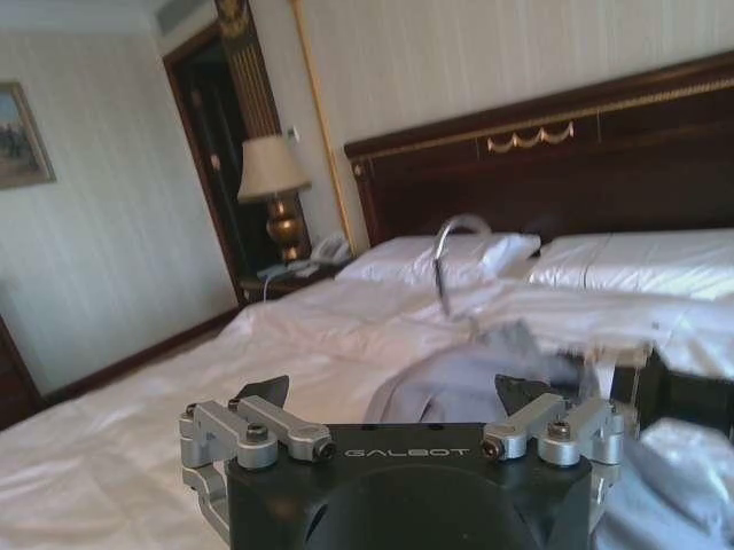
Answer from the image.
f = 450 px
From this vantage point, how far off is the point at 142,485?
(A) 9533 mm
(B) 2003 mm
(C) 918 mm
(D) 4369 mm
C
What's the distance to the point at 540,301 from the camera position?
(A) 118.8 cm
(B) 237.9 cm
A
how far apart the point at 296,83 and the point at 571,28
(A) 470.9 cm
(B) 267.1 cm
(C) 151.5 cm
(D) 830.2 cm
C
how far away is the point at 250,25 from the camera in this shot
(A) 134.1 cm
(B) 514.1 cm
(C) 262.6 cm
C
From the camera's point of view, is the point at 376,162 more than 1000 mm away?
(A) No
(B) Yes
B
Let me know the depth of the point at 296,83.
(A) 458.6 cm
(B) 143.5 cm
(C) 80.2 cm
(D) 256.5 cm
D
